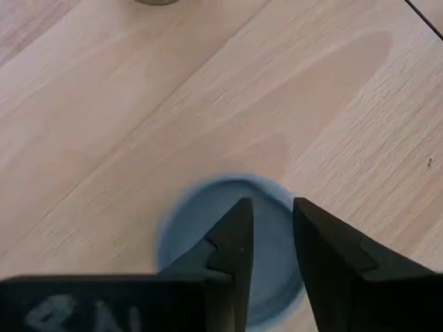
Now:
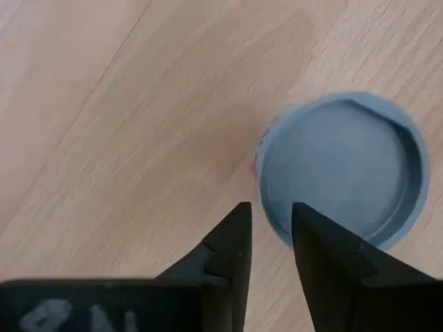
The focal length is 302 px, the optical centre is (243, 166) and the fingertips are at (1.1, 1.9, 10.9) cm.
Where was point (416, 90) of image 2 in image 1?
[371, 211]
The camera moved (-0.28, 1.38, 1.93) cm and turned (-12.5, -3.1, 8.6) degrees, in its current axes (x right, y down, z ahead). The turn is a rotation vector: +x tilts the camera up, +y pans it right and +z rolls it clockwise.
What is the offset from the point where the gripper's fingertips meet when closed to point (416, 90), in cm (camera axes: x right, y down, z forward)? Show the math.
In image 1: (371, 211)
Lens distortion: small
Corrected for the turn = (371, 211) rotated by (12.5, 3.1, -8.6) degrees = (391, 124)
Disparity in y = 124 − 90 = 34 px
Pixels from centre = 124 − 166 = -42 px
Depth = (focal length × move down − pixels from centre × move ahead) ÷ disparity = (302 × 1.38 − (-42) × 1.93) ÷ 34 = (416.76 − (-81.06)) ÷ 34 = 497.82 ÷ 34 = 14.6 cm
Right of the camera = (x − centre x) × depth ÷ focal length = (416 − 243) × 14.6 ÷ 302 = 8.4 cm
Down from the camera = (y − centre y) × depth ÷ focal length = (90 − 166) × 14.6 ÷ 302 = -3.7 cm
Offset = (right, down, depth) − fingertips = (8.4, -3.7, 14.6) − (1.1, 1.9, 10.9) = (7.3, -5.6, 3.7) cm
Between the fingers? no
